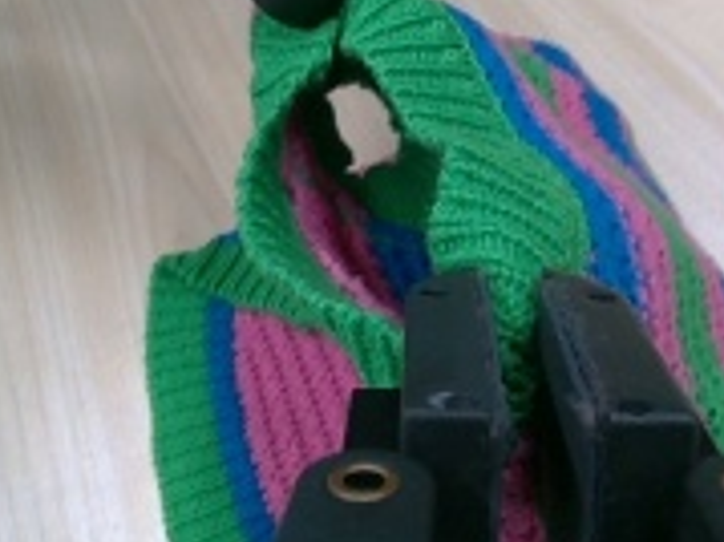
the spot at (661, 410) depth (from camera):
7 centimetres
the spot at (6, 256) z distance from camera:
27 centimetres
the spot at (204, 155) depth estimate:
28 centimetres
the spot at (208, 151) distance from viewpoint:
28 centimetres
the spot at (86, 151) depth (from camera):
29 centimetres
